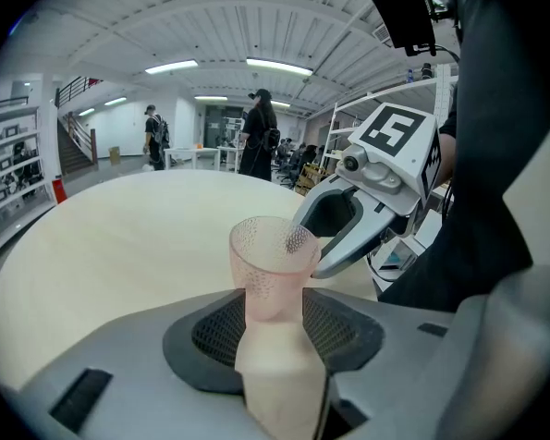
the point at column 205, row 103 depth ... 469.2 cm
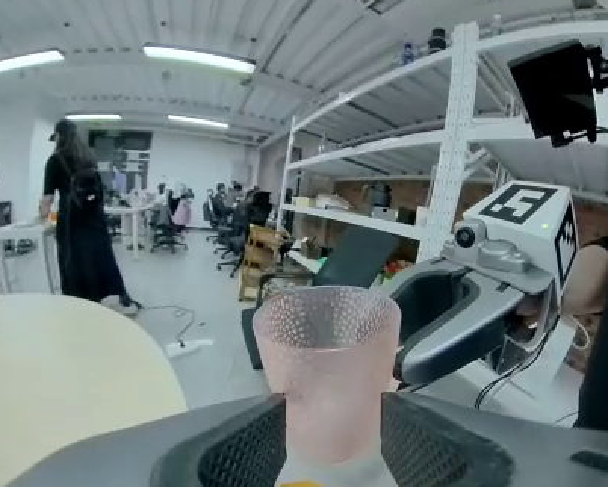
the point at column 360, row 130 depth ... 219.7 cm
